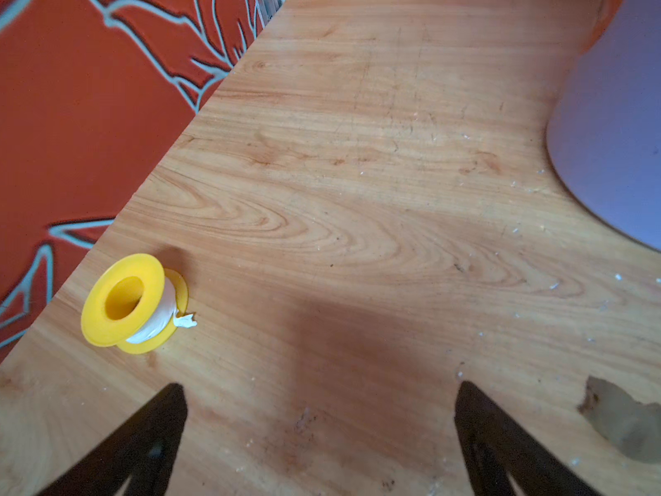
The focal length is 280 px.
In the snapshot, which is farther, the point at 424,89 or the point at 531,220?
the point at 424,89

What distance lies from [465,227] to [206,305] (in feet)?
0.601

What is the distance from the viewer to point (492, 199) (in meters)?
0.197

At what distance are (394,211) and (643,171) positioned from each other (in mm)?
124

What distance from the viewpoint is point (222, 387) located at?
164 millimetres

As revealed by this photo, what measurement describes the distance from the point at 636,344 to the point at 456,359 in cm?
8.6

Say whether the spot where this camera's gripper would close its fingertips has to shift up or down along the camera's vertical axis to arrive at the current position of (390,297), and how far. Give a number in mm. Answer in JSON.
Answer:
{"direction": "up", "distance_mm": 19}

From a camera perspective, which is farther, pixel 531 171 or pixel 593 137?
pixel 531 171

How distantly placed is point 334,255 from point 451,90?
0.183 metres

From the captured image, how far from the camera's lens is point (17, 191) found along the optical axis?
19.4 centimetres

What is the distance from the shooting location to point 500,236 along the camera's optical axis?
18.4 centimetres

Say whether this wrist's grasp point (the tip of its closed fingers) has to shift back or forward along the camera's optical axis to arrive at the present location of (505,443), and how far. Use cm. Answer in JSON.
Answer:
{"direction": "back", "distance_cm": 2.1}

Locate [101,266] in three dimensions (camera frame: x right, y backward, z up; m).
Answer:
(-0.194, -0.225, -0.014)

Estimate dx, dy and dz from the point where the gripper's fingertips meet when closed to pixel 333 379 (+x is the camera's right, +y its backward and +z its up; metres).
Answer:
(0.007, -0.062, -0.021)

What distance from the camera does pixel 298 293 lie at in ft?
0.606

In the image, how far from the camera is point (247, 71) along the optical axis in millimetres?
329

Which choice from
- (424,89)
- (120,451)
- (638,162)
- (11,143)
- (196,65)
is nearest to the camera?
(120,451)

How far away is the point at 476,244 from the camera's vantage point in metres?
0.184

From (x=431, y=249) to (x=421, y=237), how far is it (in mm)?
11

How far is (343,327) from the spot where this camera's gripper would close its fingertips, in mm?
75

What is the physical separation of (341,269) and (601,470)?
146 millimetres

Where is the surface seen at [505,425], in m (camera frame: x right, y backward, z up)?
(0.047, -0.078, -0.044)

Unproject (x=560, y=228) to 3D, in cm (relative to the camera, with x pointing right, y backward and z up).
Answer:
(14.2, -18.0, 1.2)

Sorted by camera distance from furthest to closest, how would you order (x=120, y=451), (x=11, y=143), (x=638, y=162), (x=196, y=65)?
1. (x=196, y=65)
2. (x=11, y=143)
3. (x=638, y=162)
4. (x=120, y=451)

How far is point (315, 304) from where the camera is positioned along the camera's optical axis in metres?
0.180

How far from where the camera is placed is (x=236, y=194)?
23.5cm

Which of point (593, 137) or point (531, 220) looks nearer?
point (593, 137)
